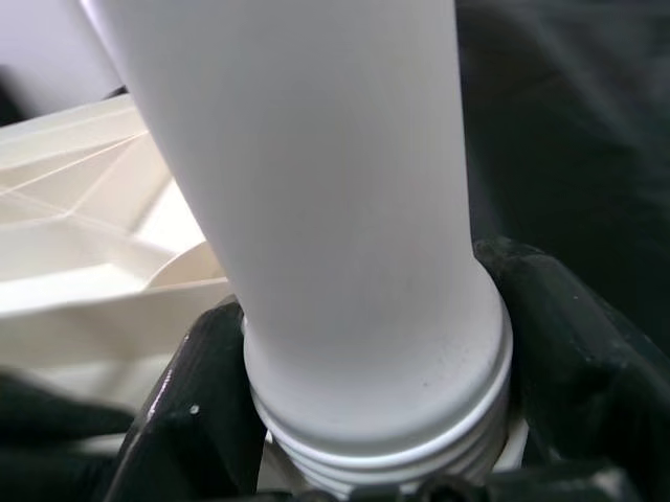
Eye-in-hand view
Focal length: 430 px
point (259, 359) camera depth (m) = 0.065
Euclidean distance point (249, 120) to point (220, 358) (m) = 0.036
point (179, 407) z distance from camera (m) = 0.058
